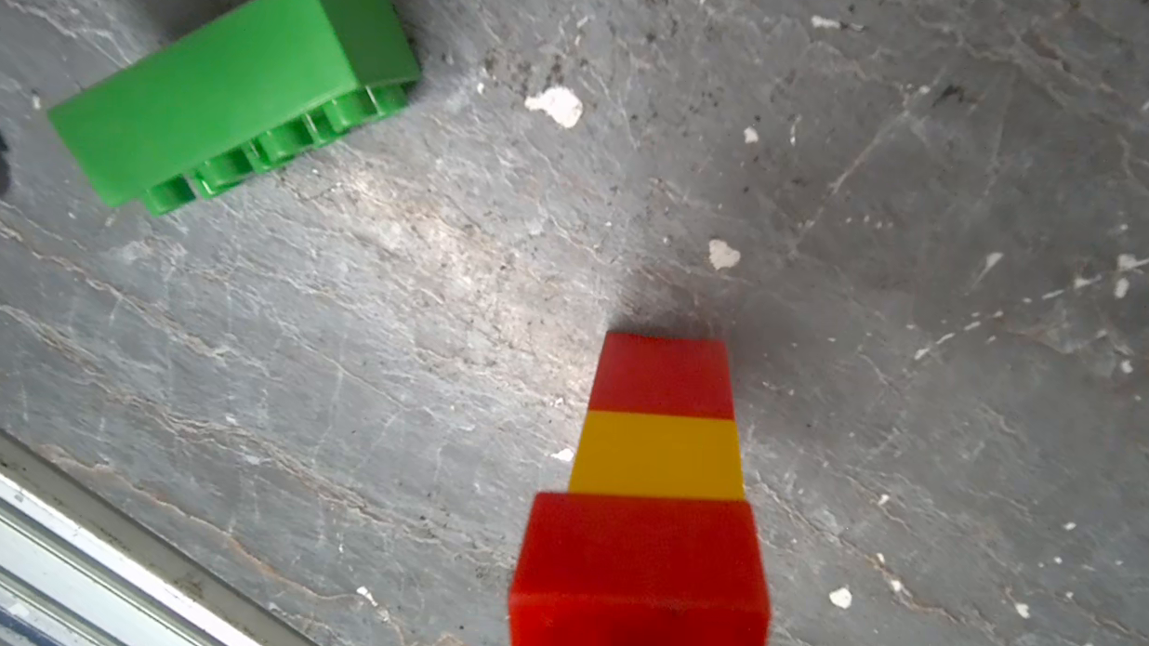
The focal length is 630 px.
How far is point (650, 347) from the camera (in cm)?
15.8
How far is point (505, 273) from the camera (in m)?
0.159
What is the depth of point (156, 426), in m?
0.186
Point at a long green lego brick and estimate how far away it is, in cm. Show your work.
Position in the image: (303, 63)
Opposite edges: (82, 167), (398, 19)
Apparent size = √((398 - 82)² + (167 - 19)²) = 349 px
Actual size ≈ 6.7 cm
Depth = focal length · actual size / apparent size = 630 · 6.7 / 349 = 12.1 cm
